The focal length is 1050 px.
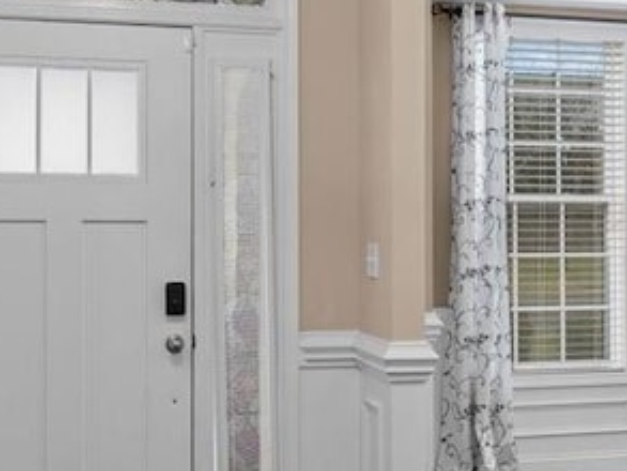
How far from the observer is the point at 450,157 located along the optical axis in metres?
5.35

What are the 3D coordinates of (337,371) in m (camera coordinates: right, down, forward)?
(0.09, 0.53, 4.14)

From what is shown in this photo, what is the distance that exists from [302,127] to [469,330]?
165 centimetres

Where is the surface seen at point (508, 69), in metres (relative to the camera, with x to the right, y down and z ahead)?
(1.02, -0.87, 5.48)

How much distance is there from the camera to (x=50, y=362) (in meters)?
3.90

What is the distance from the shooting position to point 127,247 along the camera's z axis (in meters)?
3.95

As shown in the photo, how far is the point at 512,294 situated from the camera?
5535 millimetres

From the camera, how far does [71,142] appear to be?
3896 millimetres

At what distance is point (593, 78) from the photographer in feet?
18.4

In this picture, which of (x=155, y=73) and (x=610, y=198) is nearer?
(x=155, y=73)

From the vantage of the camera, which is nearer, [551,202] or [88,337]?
[88,337]

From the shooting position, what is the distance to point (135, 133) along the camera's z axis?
396 cm

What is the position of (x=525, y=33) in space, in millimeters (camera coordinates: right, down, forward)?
(1114, -1064, 5489)

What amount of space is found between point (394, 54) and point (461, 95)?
153 cm

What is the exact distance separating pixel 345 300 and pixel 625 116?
2.34 m

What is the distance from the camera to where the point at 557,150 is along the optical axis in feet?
18.3

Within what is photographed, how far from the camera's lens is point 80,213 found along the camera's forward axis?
3896mm

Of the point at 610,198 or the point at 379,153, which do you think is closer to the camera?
the point at 379,153

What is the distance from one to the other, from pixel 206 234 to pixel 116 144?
0.48 meters

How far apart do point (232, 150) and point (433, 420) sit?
77.1 inches

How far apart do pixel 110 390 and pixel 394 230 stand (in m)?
1.22
